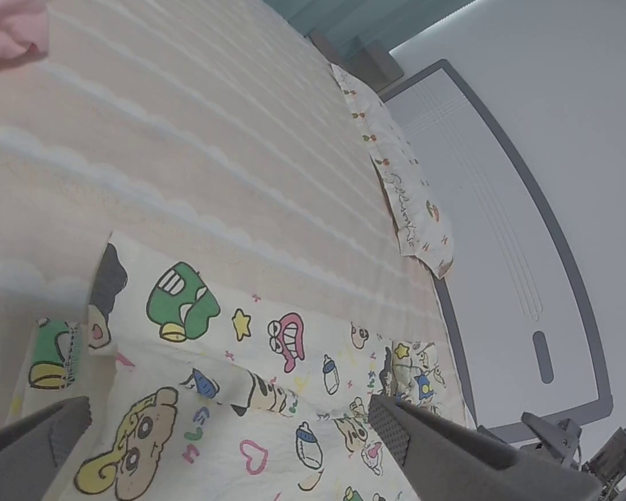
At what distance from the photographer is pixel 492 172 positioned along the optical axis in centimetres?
104.4

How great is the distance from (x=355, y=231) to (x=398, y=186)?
0.363 meters

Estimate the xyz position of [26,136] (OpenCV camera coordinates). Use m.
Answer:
(-0.155, -0.068, 0.110)

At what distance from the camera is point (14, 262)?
0.090m

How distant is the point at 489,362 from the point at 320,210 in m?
0.827

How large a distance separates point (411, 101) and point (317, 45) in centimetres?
53.5

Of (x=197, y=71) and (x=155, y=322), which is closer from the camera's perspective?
(x=155, y=322)

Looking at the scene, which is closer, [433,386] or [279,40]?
[433,386]

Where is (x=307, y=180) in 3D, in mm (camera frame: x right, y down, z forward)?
(-6, -94, 405)

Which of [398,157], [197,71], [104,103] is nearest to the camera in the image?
[104,103]

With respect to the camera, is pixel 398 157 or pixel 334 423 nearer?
pixel 334 423

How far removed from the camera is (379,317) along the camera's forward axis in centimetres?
44.1

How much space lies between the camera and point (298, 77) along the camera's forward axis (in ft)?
2.113

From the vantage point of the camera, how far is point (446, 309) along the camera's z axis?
0.977m

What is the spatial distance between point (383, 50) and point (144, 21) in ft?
5.038

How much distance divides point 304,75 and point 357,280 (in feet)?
1.841

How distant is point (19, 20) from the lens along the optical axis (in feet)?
0.294

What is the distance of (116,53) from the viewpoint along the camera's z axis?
192mm

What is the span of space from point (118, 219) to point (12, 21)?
0.144 meters

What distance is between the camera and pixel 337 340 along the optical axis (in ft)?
0.990

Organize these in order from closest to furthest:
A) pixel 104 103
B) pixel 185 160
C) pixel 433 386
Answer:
pixel 104 103, pixel 185 160, pixel 433 386

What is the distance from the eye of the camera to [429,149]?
1.199 meters

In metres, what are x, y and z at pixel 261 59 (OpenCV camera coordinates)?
(-0.078, -0.353, 0.490)
